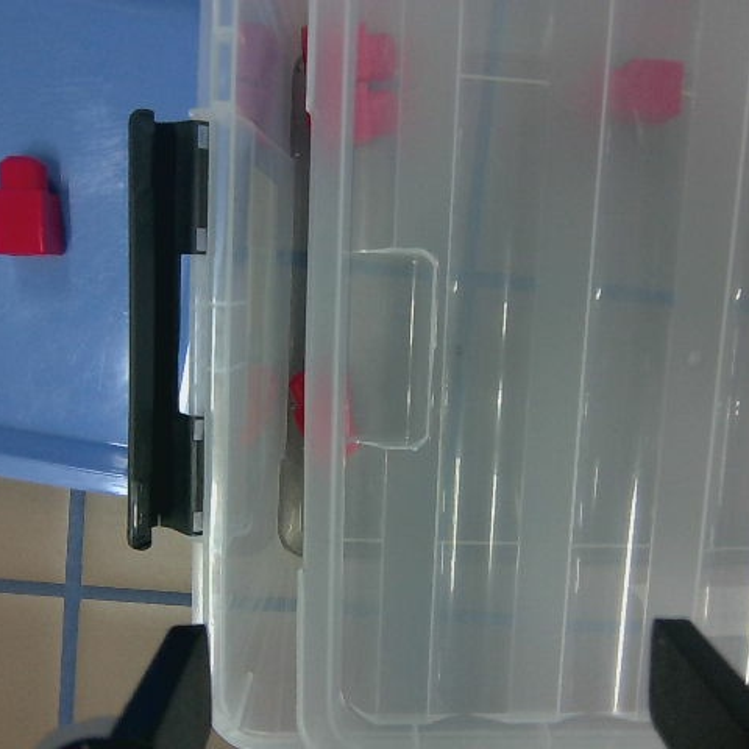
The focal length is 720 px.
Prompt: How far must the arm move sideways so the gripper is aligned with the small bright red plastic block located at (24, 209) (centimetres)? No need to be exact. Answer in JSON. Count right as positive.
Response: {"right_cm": -21}

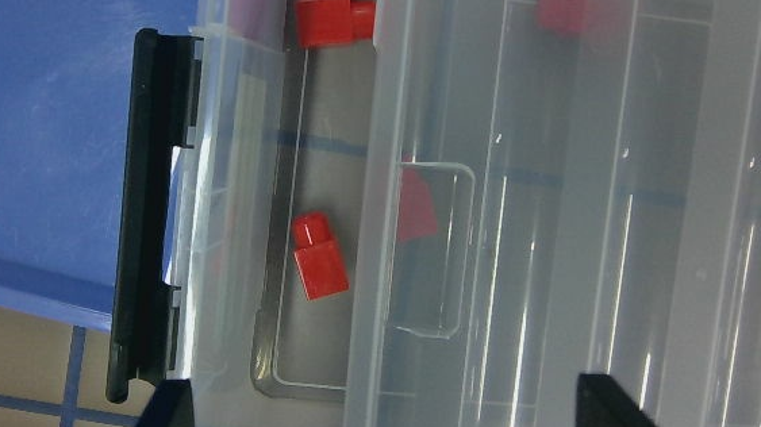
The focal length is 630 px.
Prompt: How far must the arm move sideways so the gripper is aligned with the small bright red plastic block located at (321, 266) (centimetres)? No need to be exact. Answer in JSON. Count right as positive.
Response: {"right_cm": -2}

